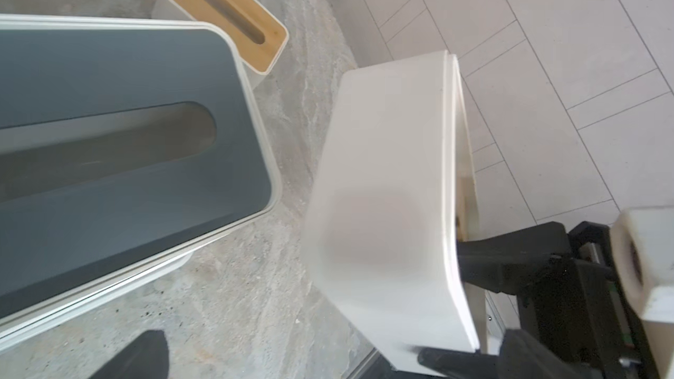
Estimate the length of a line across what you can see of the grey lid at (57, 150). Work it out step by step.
True size ≈ 11.4 cm
Edge pixels: (57, 30), (58, 293)
Apparent size = sqrt((58 - 57)^2 + (293 - 30)^2) = 263 px
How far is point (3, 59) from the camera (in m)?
0.157
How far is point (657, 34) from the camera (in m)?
0.522
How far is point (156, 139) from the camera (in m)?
0.200
